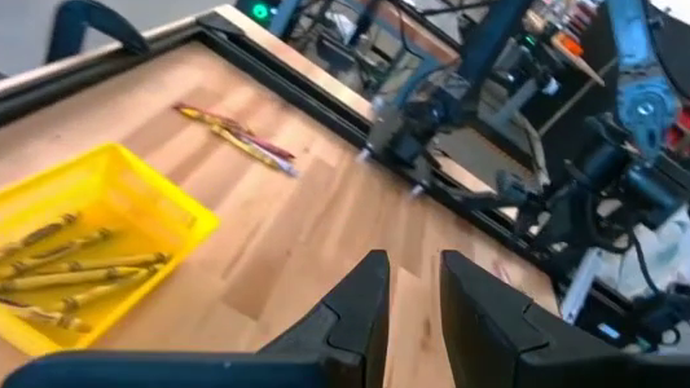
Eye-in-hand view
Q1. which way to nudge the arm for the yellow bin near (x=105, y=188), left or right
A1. left

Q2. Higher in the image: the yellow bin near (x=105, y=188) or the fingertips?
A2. the yellow bin near (x=105, y=188)

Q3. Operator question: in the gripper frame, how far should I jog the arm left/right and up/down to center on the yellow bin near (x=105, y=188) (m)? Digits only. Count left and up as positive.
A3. [0.246, -0.058]

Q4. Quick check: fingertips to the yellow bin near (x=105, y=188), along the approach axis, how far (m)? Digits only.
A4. 0.241

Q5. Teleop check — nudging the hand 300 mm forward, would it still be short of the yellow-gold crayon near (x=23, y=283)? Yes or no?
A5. no

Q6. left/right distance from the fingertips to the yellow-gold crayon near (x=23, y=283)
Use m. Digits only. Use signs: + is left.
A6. 0.253

